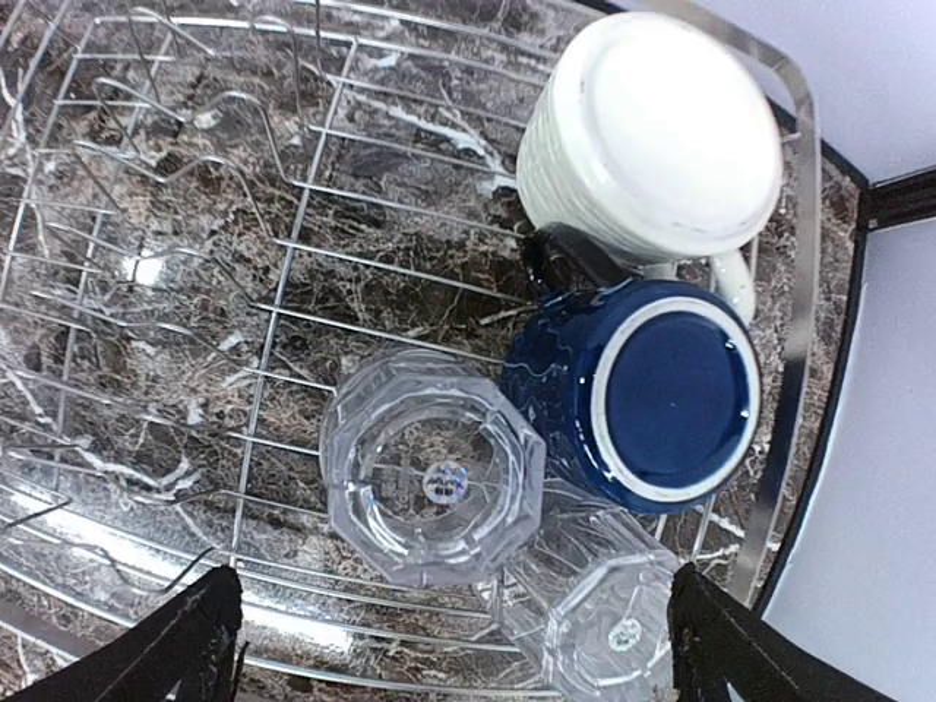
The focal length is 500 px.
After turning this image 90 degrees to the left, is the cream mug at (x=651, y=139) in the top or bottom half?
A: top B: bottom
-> A: top
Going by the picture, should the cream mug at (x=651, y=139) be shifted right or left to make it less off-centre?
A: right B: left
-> B: left
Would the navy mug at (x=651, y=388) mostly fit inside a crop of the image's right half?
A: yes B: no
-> A: yes
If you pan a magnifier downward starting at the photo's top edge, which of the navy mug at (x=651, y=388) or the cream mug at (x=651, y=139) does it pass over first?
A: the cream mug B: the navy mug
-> A: the cream mug
